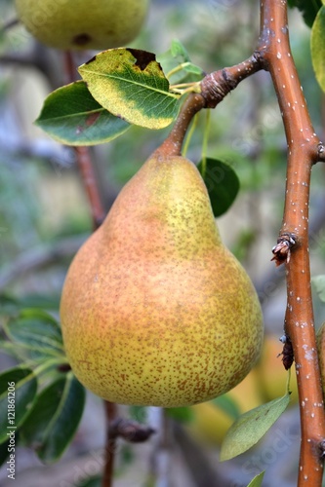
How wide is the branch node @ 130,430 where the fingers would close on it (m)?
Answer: 0.010 meters
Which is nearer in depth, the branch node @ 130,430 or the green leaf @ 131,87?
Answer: the green leaf
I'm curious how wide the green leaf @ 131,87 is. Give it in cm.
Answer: 2.7 centimeters
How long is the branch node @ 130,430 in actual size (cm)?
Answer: 2.2 centimeters
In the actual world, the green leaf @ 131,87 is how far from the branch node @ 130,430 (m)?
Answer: 0.197 meters
